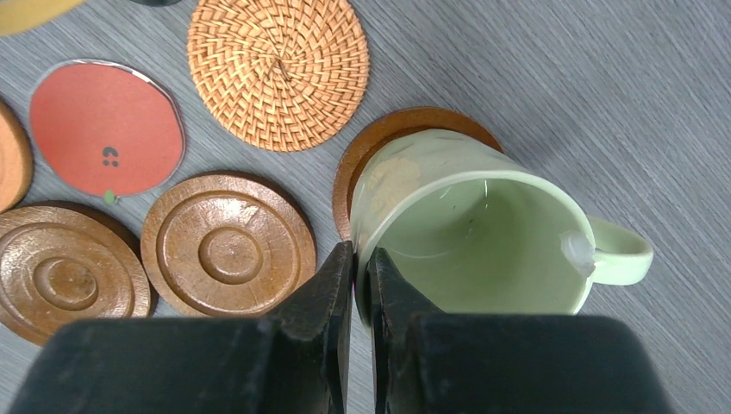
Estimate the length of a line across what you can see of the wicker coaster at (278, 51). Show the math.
True size ~ 9.7 cm
Edge pixels: (192, 75), (367, 75)
Size in pixels = 367 - 192 = 175 px
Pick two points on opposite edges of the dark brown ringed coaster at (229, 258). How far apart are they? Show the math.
True size ~ 10.8 cm
Edge pixels: (141, 249), (313, 240)
Size in pixels = sqrt((313 - 141)**2 + (249 - 240)**2) = 172 px
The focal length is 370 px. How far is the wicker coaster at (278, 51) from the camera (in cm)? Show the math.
Distance from the camera = focal length * true size / size in pixels = 370 * 9.7 / 175 = 20.5 cm
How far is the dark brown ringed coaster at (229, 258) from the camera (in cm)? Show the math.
Distance from the camera = focal length * true size / size in pixels = 370 * 10.8 / 172 = 23.2 cm
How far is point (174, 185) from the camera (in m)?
0.22
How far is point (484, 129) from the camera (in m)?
0.21
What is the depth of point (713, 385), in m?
0.29
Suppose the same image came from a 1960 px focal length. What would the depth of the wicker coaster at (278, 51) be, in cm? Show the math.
Distance from the camera = focal length * true size / size in pixels = 1960 * 9.7 / 175 = 108.6 cm
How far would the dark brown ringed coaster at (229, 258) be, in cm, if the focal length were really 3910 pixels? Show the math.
Distance from the camera = focal length * true size / size in pixels = 3910 * 10.8 / 172 = 245.5 cm
